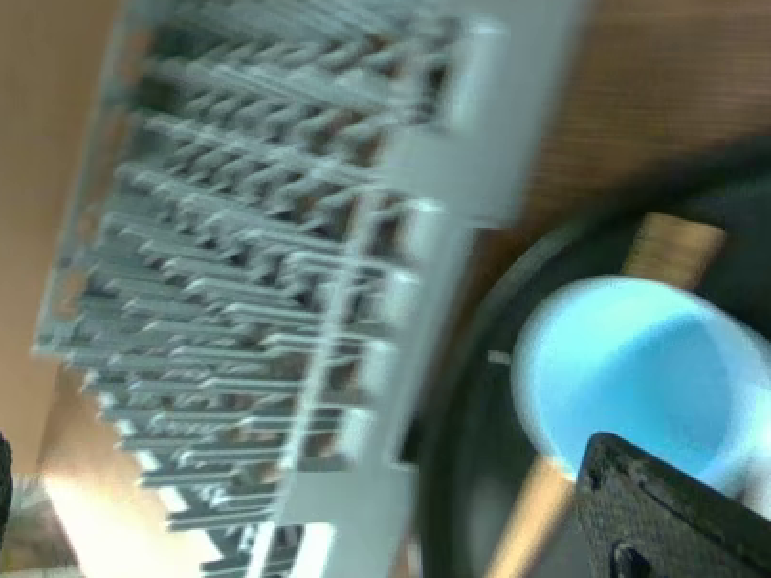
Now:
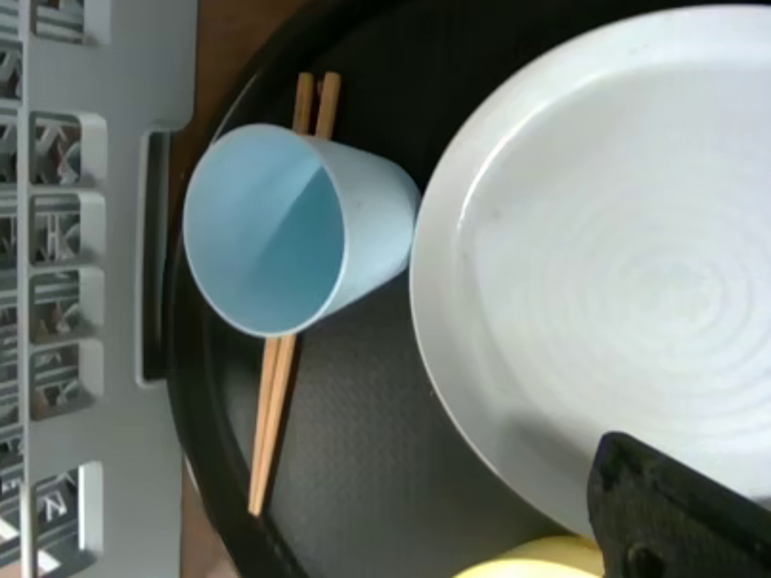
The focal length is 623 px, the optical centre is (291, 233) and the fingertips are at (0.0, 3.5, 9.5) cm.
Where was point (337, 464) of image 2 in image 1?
out of view
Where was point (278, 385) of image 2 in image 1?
[539, 516]
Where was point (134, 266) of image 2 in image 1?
[415, 351]
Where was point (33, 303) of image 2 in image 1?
[328, 360]
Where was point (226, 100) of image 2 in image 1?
[560, 214]
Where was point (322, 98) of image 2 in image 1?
[683, 246]
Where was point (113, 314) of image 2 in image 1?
[390, 392]
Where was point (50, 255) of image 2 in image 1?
[351, 319]
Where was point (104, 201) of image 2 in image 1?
[420, 284]
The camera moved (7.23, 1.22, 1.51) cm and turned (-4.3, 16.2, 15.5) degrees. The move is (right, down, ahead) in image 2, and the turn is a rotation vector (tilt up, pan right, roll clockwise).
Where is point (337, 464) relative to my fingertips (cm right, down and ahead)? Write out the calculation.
Same point in image 1: out of view, so can't triangulate
Estimated depth ≈ 31.7 cm
Right of the camera = (x - centre x) * depth / focal length = (337 - 291) * 31.7 / 623 = 2.3 cm
Down from the camera = (y - centre y) * depth / focal length = (464 - 233) * 31.7 / 623 = 11.8 cm
From the fingertips = (right, down, depth) - fingertips = (2.3, 11.8, 31.7) - (0.0, 3.5, 9.5) = (2.3, 8.3, 22.2) cm
Between the fingers? no
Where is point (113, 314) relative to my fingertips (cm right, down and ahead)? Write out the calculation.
Same point in image 1: (390, 392)
Lens distortion: small
With the camera's turn undone = (390, 392) rotated by (4.3, -16.2, -15.5) degrees = (246, 334)
Parallax in x = 246 - 113 = 133 px
Pixels from centre = 246 - 291 = -45 px
Depth = (focal length * move right - pixels from centre * move ahead) / parallax = (623 * 7.23 - (-45) * 1.51) / 133 = (4504.29 - (-67.95)) / 133 = 4572.24 / 133 = 34.4 cm
Right of the camera = (x - centre x) * depth / focal length = (113 - 291) * 34.4 / 623 = -9.8 cm
Down from the camera = (y - centre y) * depth / focal length = (314 - 233) * 34.4 / 623 = 4.5 cm
From the fingertips = (right, down, depth) - fingertips = (-9.8, 4.5, 34.4) - (0.0, 3.5, 9.5) = (-9.8, 1.0, 24.9) cm
Between the fingers? no
